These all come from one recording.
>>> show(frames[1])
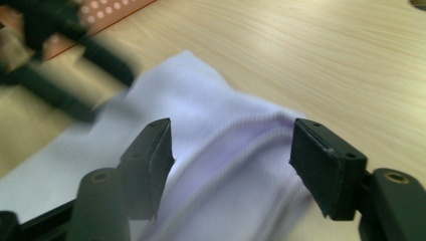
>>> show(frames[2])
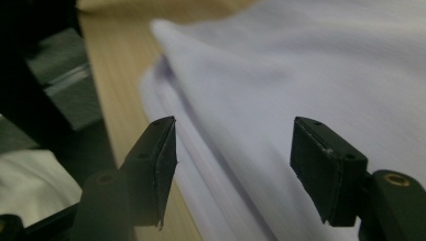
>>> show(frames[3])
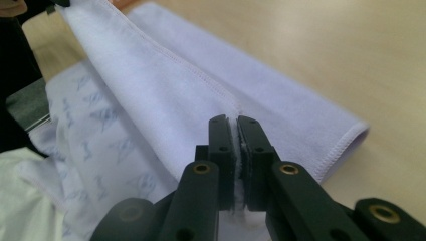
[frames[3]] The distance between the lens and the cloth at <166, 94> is 184 mm.
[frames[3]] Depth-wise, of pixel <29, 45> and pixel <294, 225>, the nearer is pixel <294, 225>.
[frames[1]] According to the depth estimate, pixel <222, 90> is 229 mm from the camera.
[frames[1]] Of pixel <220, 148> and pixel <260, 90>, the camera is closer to pixel <220, 148>.
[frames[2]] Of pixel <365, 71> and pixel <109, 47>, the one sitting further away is pixel <109, 47>.
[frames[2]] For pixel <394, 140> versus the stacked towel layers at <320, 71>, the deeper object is the stacked towel layers at <320, 71>.
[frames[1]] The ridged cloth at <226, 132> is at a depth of 196 mm.
